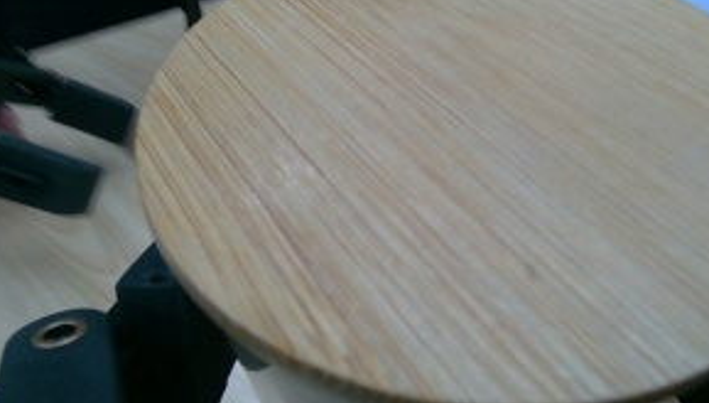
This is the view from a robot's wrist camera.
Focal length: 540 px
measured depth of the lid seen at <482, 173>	0.07 metres
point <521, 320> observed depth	0.06 metres
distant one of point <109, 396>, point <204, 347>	point <204, 347>
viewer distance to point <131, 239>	0.27 metres
